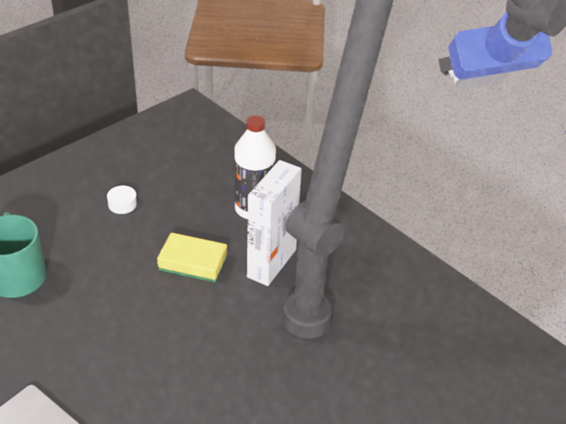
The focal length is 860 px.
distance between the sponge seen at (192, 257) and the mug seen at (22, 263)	0.26 metres.
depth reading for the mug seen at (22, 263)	1.29 metres.
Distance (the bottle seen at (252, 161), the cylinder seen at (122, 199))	0.25 metres.
